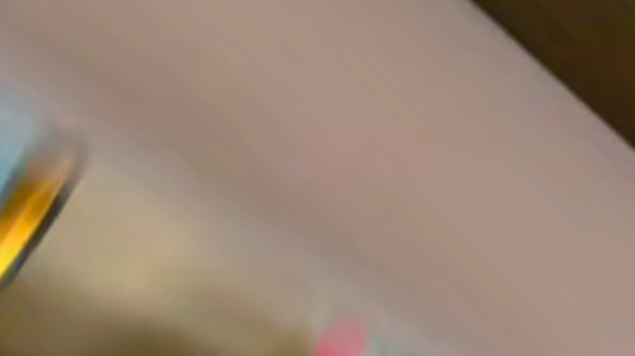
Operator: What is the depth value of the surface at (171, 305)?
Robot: The surface at (171, 305) sits about 0.166 meters away.
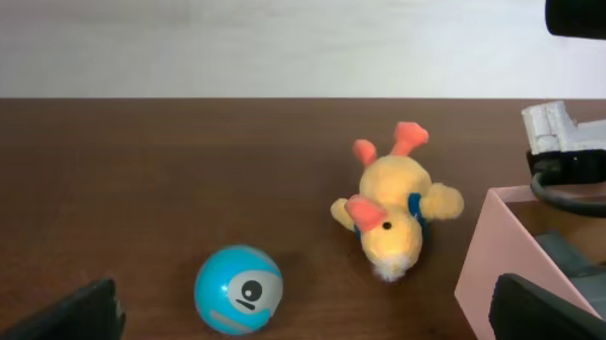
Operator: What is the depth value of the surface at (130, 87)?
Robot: The surface at (130, 87) sits about 0.600 meters away.
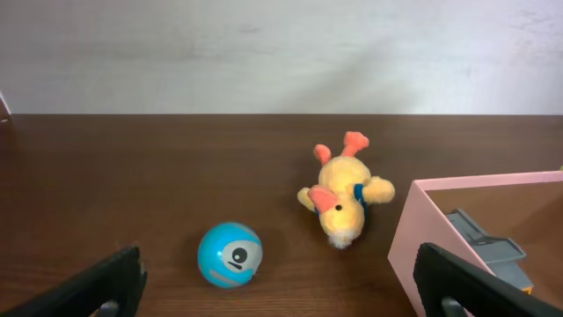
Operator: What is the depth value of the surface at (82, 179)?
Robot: The surface at (82, 179) sits about 0.408 meters away.
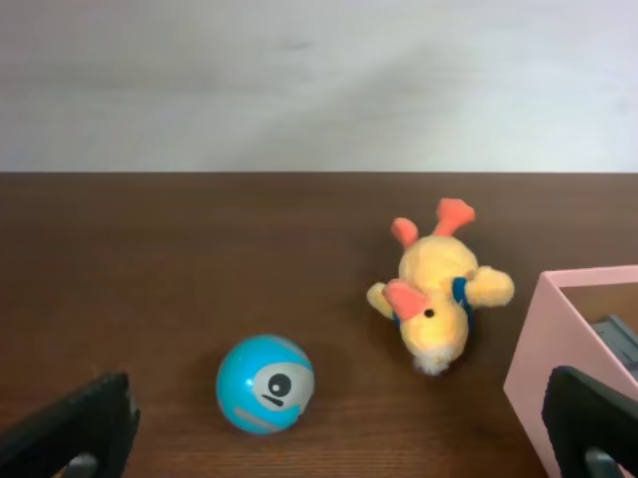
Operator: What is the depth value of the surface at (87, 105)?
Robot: The surface at (87, 105) sits about 0.576 meters away.
